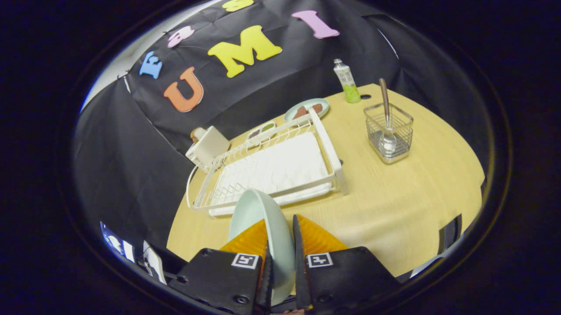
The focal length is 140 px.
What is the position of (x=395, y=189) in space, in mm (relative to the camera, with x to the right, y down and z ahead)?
(202, 60, 192)

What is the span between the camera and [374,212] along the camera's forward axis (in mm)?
185

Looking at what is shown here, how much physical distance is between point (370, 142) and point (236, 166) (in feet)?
1.426

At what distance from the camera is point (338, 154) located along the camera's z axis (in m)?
0.331

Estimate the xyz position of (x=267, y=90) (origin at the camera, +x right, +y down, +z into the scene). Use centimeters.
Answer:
(-9.4, -44.5, 68.8)

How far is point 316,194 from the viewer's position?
25.2cm

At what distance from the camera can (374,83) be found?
23.12 inches

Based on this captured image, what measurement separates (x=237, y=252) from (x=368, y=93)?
0.749m

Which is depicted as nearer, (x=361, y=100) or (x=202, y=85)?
(x=361, y=100)

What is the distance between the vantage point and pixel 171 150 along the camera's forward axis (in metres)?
0.812

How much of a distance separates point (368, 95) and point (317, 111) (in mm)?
269

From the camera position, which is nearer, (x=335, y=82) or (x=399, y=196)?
(x=399, y=196)

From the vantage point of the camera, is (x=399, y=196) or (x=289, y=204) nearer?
(x=399, y=196)

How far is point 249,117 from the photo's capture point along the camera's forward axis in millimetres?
801

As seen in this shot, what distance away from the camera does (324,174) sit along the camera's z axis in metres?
0.294

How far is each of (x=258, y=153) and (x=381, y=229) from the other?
43.2cm

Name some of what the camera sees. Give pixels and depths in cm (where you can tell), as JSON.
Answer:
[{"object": "wooden bench", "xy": [394, 205], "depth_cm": 17.1}, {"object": "pale green plate", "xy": [278, 233]}, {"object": "small white box", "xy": [208, 146], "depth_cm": 55.8}, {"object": "divided dish", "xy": [261, 130]}, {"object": "wire basket", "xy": [389, 131]}, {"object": "green-and-white tube", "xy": [347, 81], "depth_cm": 39.0}]

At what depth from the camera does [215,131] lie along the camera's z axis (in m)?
0.639
